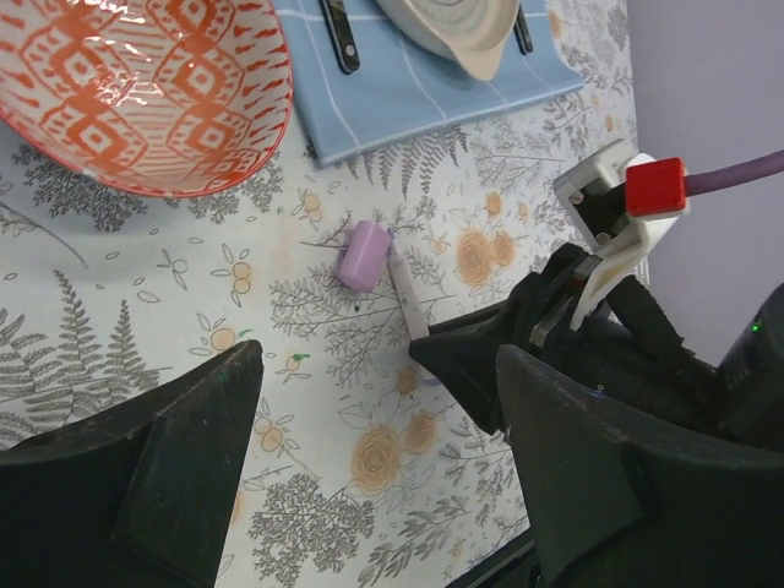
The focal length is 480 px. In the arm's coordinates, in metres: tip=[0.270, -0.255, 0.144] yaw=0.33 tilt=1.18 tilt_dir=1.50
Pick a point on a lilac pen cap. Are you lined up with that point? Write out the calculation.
Lilac pen cap: at (363, 262)
Where the gripper would land, going straight down: (209, 359)
Offset right in the picture ≈ 0.080 m
Offset up in the picture ≈ 0.057 m
Picture right, in the arm's axes = (cos(yaw), sin(yaw)) = (cos(0.33), sin(0.33)) = (0.946, 0.324)
Picture up, in the arm's axes = (-sin(yaw), cos(yaw)) = (-0.324, 0.946)
Move = offset right × picture right + offset up × picture up = 0.080 × (0.946, 0.324) + 0.057 × (-0.324, 0.946) = (0.057, 0.080) m
Target = tip + move = (0.270, -0.255) + (0.057, 0.080) = (0.327, -0.175) m
Length of the move = √(0.057² + 0.080²) = 0.098 m
Lined up (within 0.02 m)? 0.098 ≥ 0.02, so no
